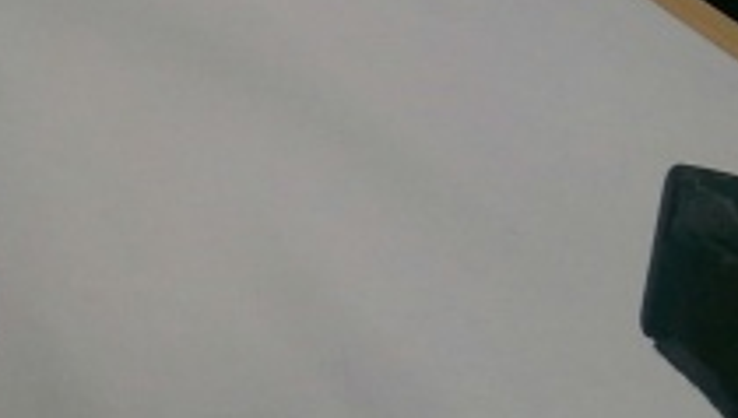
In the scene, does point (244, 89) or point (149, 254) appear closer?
point (149, 254)

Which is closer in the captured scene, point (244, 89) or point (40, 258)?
point (40, 258)

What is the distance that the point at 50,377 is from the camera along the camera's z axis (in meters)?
0.174

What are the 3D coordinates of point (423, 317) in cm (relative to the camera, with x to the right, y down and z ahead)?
(1.5, 3.1, 23.0)

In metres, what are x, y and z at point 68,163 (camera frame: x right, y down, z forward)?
(-0.088, -0.013, 0.215)

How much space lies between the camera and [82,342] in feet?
0.599

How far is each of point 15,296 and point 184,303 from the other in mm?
43

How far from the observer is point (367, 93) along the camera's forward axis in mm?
290

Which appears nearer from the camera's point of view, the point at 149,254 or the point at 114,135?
the point at 149,254

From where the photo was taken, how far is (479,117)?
12.02 inches

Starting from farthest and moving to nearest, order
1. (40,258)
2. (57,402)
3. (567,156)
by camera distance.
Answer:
(567,156)
(40,258)
(57,402)

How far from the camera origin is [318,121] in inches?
10.57

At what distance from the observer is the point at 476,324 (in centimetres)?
23.6

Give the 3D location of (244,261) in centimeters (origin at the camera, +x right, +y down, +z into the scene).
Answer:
(-3.6, 1.5, 21.7)

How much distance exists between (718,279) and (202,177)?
0.170 m

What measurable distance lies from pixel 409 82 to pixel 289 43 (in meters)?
0.049

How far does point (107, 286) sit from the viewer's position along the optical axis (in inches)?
7.67

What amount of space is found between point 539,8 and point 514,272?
0.175m

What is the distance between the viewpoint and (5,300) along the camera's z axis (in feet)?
0.592

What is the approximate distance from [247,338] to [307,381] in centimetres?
1.9

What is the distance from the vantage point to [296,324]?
21.1 centimetres

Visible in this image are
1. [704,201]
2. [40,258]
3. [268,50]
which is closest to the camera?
[704,201]

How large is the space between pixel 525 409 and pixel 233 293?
0.086 m
